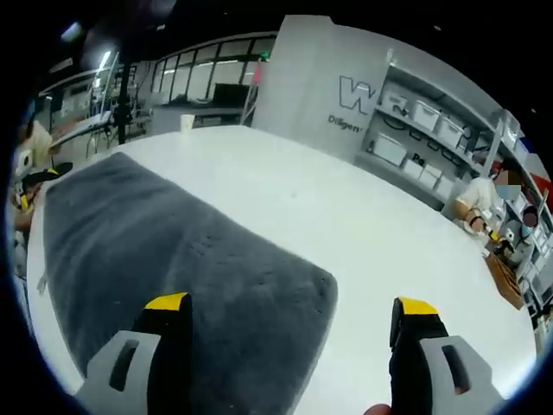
true distance the spot at x=289, y=316 to the spot at x=409, y=158	262.5 centimetres
the spot at x=303, y=198 distance to camera	42.5 centimetres
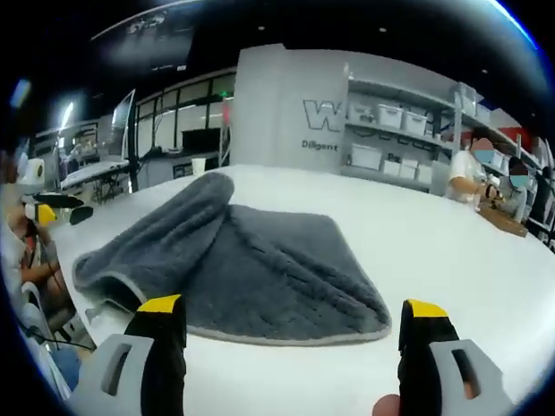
true distance the spot at x=421, y=195 to the spot at x=300, y=168	213.0 centimetres
the spot at x=337, y=361 distance to camera	12.1 centimetres
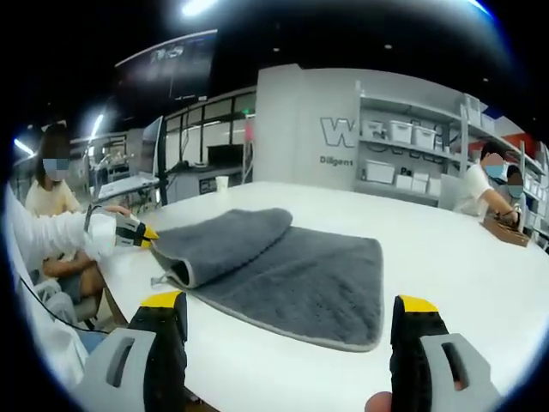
true distance the spot at x=226, y=209 to the spot at x=335, y=198	55.1 centimetres
the spot at x=272, y=124 distance to camera	273.3 centimetres
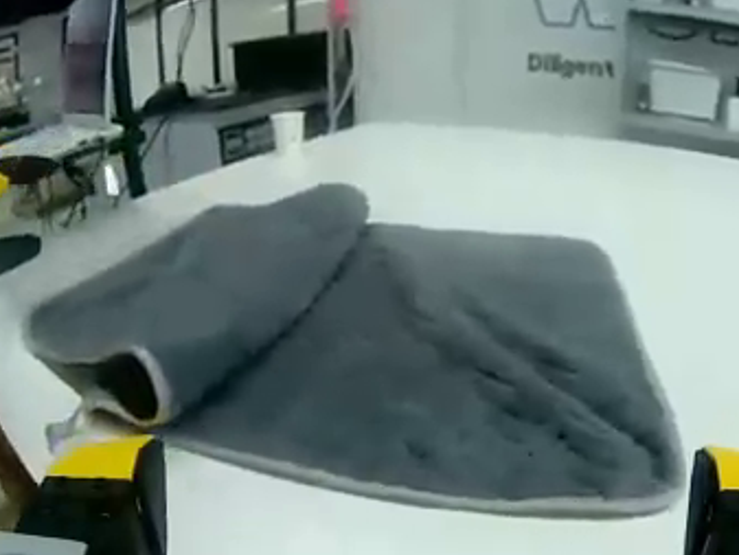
true distance the spot at x=145, y=308 to the spot at x=702, y=115	250.5 centimetres
the spot at x=672, y=499 distance to camera	16.8 centimetres
